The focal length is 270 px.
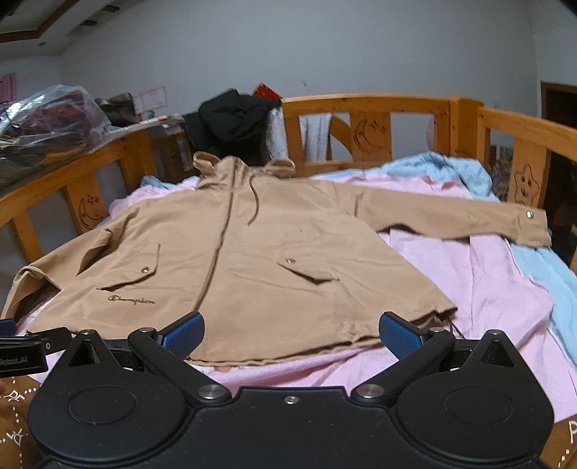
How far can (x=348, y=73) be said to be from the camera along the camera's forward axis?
198.3cm

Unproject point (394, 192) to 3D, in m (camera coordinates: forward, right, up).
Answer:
(0.582, 0.239, 0.127)

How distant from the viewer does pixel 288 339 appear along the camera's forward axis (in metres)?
0.28

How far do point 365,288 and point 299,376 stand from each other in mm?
152

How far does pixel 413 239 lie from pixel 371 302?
0.622 feet

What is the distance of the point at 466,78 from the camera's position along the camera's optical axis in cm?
178.9

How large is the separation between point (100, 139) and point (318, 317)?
744 millimetres

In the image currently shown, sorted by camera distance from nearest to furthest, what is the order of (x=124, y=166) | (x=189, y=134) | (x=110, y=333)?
(x=110, y=333), (x=124, y=166), (x=189, y=134)

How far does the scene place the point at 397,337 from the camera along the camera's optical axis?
0.342 ft

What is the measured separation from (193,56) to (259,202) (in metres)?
2.37

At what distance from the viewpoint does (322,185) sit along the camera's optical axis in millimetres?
646

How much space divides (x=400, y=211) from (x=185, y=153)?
1.05 metres

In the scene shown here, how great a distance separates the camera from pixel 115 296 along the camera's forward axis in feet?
1.07

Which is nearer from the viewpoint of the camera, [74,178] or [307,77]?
[74,178]

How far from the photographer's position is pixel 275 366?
247 millimetres

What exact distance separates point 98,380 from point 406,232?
0.49m

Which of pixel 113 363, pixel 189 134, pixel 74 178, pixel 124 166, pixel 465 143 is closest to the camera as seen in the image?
pixel 113 363

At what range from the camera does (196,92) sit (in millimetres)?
2175

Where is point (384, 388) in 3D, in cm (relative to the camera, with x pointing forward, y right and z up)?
(5.6, 2.2, -3.4)

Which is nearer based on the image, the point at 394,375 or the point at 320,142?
the point at 394,375

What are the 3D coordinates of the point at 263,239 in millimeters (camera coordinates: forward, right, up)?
(498, -53, 15)

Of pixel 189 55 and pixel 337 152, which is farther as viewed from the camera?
pixel 189 55

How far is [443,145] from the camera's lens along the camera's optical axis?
0.70m
